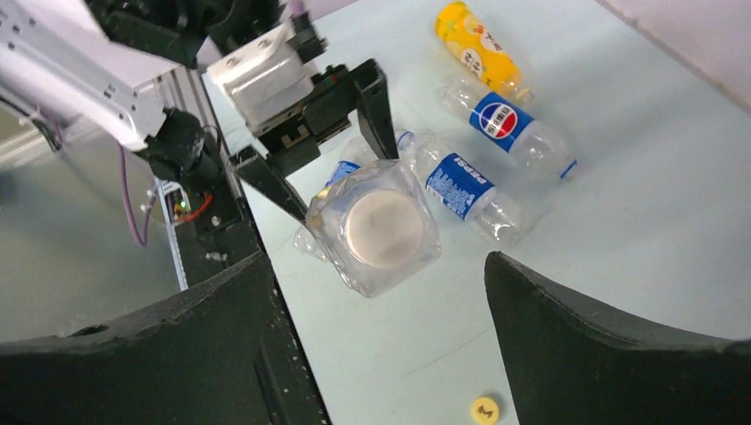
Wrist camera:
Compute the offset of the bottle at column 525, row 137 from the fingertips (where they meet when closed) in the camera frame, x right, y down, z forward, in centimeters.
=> 20.4, -12.2, 37.7
